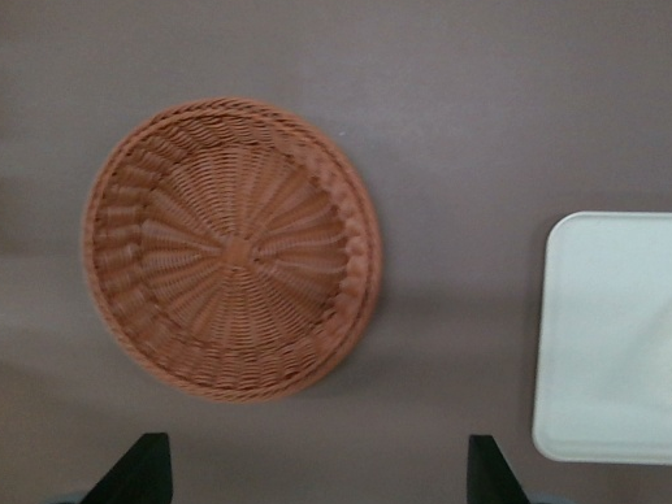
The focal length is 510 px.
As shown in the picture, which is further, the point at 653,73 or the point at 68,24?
the point at 68,24

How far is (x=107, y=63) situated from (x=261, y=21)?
16.6 cm

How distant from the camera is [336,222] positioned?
0.51 metres

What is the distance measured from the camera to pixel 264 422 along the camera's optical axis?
0.56m

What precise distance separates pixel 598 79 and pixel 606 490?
1.425 ft

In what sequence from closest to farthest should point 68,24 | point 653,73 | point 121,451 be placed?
1. point 653,73
2. point 68,24
3. point 121,451

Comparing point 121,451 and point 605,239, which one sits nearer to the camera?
point 605,239

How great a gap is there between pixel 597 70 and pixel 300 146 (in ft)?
0.97

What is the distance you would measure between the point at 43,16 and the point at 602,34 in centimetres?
55.5

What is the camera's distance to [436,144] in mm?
507

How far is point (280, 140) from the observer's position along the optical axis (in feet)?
1.61

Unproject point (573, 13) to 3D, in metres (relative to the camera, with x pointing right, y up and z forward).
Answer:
(0.227, 0.227, 0.479)

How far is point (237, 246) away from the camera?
1.725 feet

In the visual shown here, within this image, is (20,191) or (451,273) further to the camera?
(20,191)

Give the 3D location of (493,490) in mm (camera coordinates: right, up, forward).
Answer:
(36, -55, 112)

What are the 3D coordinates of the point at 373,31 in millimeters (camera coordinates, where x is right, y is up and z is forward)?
(37, 215, 501)

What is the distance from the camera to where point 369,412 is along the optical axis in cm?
54.7

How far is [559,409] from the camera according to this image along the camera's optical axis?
0.52 metres

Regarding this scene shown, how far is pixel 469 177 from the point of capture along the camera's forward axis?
506mm

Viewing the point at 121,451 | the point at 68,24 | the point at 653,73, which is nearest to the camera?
the point at 653,73

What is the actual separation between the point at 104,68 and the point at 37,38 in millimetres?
75

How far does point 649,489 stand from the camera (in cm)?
52.1

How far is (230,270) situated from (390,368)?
199 millimetres
